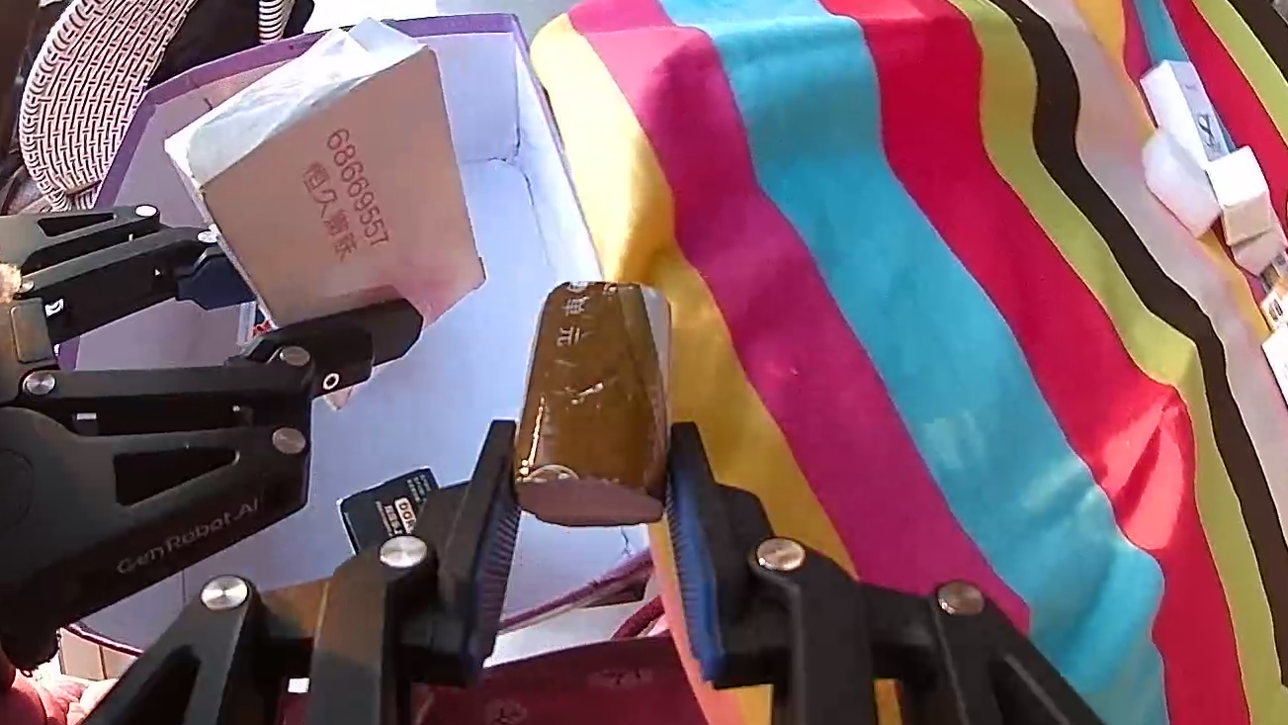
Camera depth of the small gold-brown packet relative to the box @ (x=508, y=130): closer.
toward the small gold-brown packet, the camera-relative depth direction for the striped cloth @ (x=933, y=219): closer
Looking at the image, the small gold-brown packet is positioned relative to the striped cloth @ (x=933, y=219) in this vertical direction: down.
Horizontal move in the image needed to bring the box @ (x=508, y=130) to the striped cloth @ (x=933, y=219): right.
